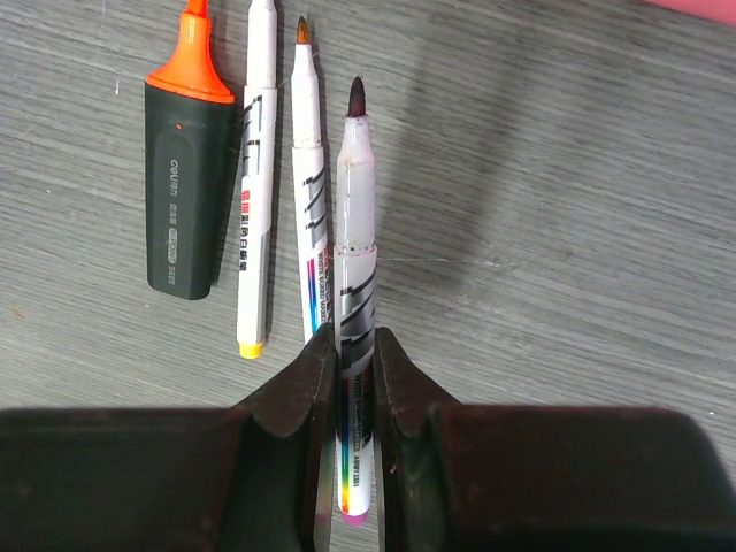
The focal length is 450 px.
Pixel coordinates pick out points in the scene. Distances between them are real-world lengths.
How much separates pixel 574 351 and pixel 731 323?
51 millimetres

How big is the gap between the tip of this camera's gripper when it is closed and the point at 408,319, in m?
0.029

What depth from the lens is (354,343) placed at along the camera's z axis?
0.359 ft

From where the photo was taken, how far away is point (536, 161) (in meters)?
0.140

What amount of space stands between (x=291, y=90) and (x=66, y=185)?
0.096m

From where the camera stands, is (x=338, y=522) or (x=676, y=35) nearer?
(x=676, y=35)

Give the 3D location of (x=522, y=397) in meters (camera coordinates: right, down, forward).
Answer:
(0.063, 0.046, 0.177)

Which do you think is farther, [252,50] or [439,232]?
[439,232]

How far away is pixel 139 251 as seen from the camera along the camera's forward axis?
17.6cm

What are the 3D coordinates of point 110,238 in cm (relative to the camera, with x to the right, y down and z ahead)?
(-9.8, -1.7, 17.5)

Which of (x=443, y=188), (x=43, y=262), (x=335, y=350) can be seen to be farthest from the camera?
(x=43, y=262)

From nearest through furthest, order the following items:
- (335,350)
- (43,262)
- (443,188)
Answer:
(335,350)
(443,188)
(43,262)

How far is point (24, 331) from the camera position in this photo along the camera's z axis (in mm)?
203

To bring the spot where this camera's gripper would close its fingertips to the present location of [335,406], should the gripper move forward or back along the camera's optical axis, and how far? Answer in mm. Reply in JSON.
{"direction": "back", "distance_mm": 38}

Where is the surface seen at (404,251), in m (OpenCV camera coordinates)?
(0.015, -0.010, 0.159)

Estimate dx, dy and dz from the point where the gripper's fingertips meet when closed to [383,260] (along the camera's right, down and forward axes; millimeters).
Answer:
(10, -25, 12)

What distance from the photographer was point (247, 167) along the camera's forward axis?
0.145 meters

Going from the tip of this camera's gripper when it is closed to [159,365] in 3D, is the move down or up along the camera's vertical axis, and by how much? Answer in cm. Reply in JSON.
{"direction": "down", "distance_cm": 1.9}

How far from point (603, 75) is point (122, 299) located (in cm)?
19.0

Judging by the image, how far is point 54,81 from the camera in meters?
0.152

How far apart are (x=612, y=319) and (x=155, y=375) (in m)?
0.188

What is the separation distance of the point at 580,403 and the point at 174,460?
17.7cm

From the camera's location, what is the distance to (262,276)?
163 millimetres

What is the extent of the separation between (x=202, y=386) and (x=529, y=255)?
147 millimetres

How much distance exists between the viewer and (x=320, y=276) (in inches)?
6.28

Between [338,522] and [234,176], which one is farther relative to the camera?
[338,522]

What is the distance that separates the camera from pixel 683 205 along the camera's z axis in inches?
5.46
